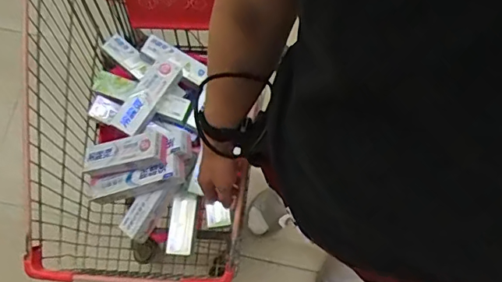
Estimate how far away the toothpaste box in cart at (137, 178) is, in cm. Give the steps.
Edges: (90, 199), (186, 167)
Actual size ≈ 22.1 cm
Size in pixels = √((186 - 90)² + (199 - 167)²) = 101 px
Focal length ≈ 480 px
Distance = focal length · actual size / size in pixels = 480 · 22.1 / 101 = 105.0 cm
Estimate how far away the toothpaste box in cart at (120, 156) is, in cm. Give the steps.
Edges: (83, 166), (167, 143)
Actual size ≈ 18.5 cm
Size in pixels = √((167 - 83)² + (166 - 143)²) = 87 px
Distance = focal length · actual size / size in pixels = 480 · 18.5 / 87 = 102.1 cm
